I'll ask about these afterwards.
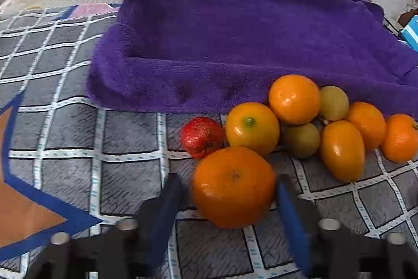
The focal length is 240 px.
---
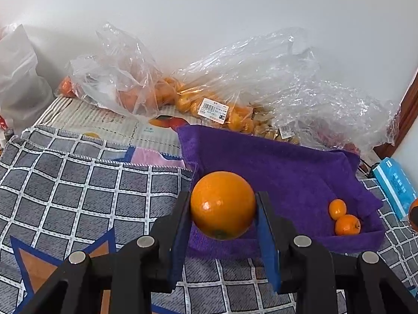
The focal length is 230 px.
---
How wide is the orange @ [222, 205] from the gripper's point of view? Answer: 1.2 in.
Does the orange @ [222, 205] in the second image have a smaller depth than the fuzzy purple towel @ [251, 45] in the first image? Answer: Yes.
